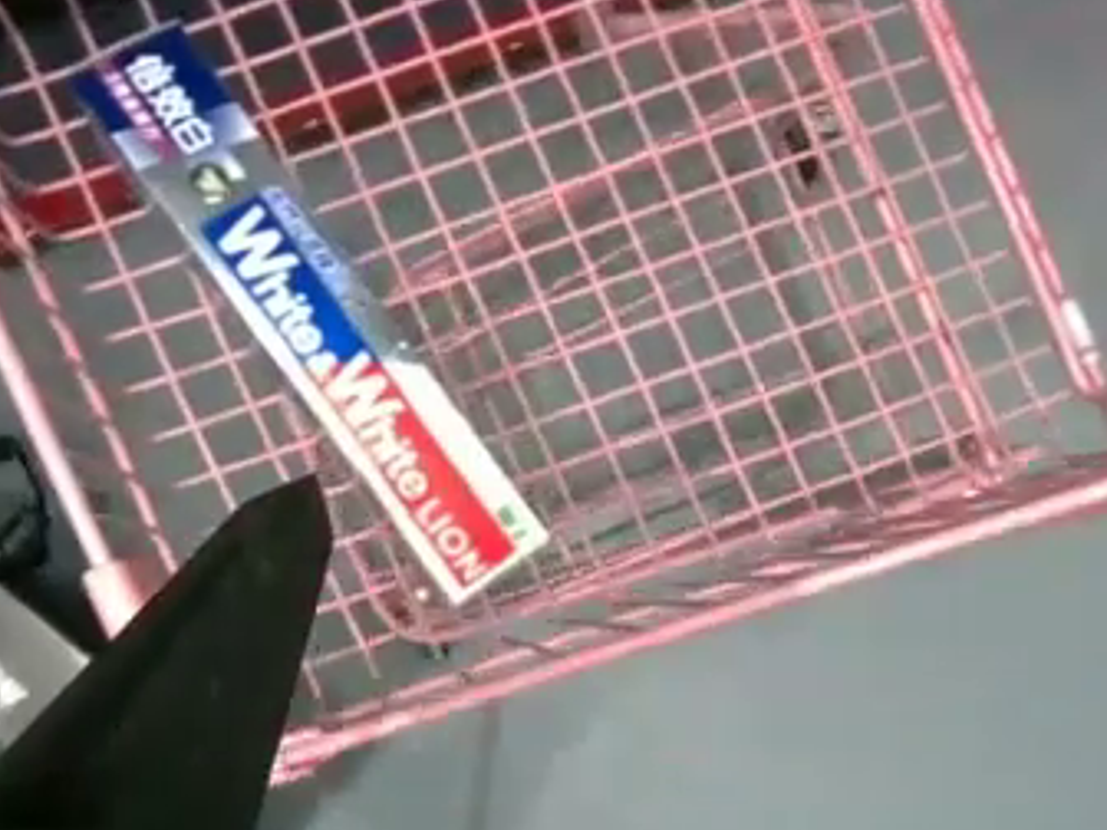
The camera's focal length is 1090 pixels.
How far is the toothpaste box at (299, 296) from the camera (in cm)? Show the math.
Actual size ≈ 23.9 cm
Opposite edges: (118, 50), (503, 572)
Size in the image = √((503 − 118)² + (572 − 50)²) = 649 px
Depth = focal length × actual size / size in the image = 1090 × 23.9 / 649 = 40.1 cm
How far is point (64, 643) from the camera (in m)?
0.813
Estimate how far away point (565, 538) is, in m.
1.034
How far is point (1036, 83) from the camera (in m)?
1.108
